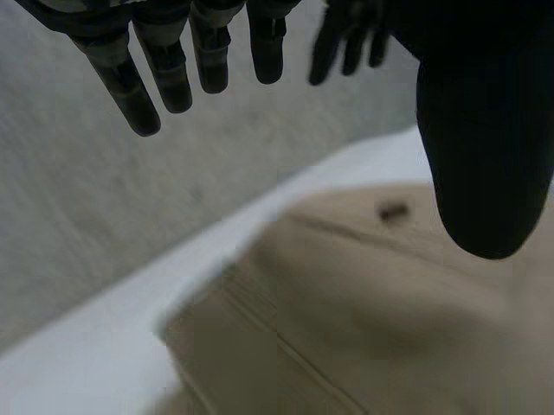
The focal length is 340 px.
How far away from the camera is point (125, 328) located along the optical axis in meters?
0.383

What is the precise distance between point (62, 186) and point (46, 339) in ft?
0.713

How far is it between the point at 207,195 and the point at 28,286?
0.309m

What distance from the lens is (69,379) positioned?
0.330m

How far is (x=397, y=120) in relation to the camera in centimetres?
101.2

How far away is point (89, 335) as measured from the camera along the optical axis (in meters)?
0.407

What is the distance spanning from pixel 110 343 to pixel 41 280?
0.692 feet

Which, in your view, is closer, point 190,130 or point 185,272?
point 185,272

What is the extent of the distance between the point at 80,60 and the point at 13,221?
0.261 m

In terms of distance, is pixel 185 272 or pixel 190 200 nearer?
pixel 185 272

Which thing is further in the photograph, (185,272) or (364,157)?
(364,157)

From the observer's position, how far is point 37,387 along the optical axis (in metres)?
0.339

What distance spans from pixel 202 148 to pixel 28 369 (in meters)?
0.419

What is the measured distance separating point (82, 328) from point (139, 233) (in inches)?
7.03

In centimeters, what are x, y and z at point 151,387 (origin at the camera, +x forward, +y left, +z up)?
(26.7, 10.0, -14.1)

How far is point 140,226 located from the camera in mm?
573

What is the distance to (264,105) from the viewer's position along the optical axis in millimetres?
726

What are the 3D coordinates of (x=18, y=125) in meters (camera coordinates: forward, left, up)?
(0.475, 0.365, 0.120)

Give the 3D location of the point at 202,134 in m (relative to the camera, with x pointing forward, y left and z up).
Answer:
(0.641, 0.143, 0.144)

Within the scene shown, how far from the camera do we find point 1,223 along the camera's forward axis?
0.462 m

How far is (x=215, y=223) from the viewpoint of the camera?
65.6cm

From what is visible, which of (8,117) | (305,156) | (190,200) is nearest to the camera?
(8,117)

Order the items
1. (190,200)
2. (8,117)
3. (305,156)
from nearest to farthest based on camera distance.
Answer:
(8,117) → (190,200) → (305,156)
